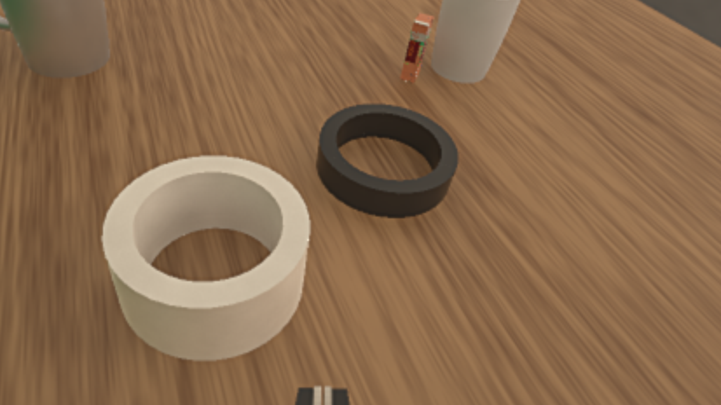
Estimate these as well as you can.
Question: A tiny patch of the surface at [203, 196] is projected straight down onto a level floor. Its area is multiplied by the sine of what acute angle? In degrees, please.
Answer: Around 0 deg

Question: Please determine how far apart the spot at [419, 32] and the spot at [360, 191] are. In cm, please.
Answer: Around 18 centimeters

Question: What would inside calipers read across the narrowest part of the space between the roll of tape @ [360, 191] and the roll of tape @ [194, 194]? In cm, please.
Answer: Around 5 centimeters

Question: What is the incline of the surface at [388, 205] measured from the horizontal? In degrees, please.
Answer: Around 90 deg

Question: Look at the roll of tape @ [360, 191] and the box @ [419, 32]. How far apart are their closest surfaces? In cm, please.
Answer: Around 8 centimeters

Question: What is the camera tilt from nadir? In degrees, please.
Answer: Around 46 deg

